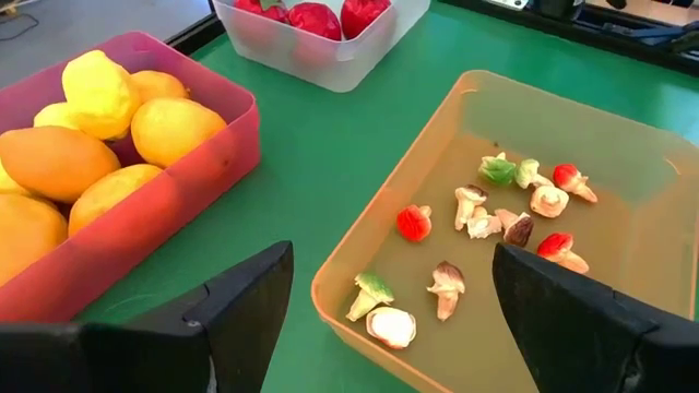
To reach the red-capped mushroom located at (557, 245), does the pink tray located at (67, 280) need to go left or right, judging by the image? Right.
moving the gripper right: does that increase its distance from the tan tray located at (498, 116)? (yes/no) No.
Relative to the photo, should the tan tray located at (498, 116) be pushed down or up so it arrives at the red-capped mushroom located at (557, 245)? Down.
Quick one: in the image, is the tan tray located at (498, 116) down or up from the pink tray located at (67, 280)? Up.
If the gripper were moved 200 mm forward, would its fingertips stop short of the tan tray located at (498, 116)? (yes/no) Yes.
